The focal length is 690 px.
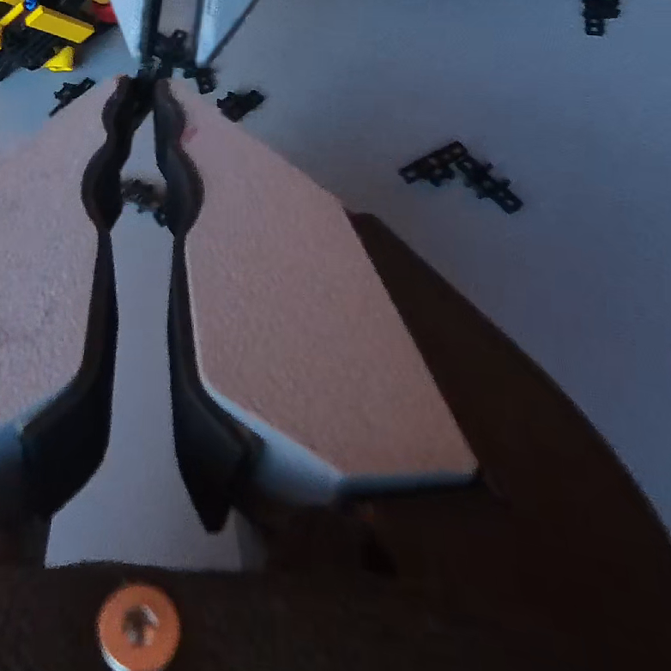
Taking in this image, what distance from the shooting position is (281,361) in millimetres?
79

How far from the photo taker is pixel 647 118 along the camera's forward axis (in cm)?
23.2

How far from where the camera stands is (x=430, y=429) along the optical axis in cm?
7.7

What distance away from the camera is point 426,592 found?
67mm

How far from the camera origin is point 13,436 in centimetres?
6.6

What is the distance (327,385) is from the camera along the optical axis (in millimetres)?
78

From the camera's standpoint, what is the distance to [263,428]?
73mm

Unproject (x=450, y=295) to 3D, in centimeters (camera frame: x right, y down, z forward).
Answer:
(1.3, -0.6, 9.1)

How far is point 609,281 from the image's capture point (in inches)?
8.38

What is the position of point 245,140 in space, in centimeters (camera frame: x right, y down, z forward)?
(-1.4, -3.1, 10.7)

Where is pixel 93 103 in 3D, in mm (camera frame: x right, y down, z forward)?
(-40, -39, 107)

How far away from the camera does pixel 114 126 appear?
106 mm
